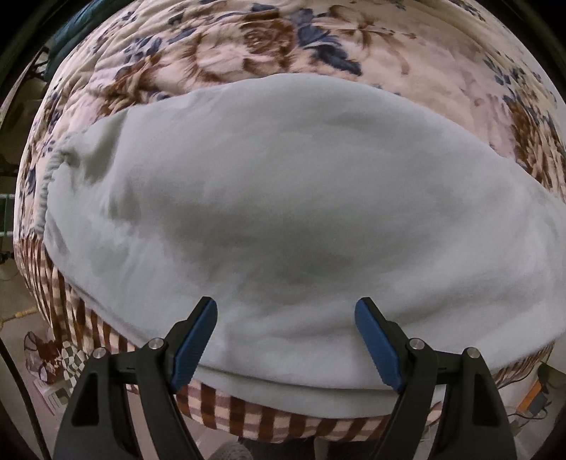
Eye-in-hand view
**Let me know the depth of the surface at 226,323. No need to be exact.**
The depth is 117 millimeters.

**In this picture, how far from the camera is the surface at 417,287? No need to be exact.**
Around 99 millimeters.

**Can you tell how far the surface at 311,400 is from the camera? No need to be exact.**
I'd say 110 millimeters.

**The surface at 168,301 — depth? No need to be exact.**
124 millimeters.

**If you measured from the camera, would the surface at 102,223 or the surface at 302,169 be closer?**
The surface at 302,169, by the look of it.

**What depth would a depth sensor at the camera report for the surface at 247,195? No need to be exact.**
Depth: 109 millimeters.

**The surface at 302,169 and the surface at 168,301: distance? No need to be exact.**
It comes to 116 millimeters.

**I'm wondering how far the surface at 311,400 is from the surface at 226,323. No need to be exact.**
Looks like 75 millimeters.

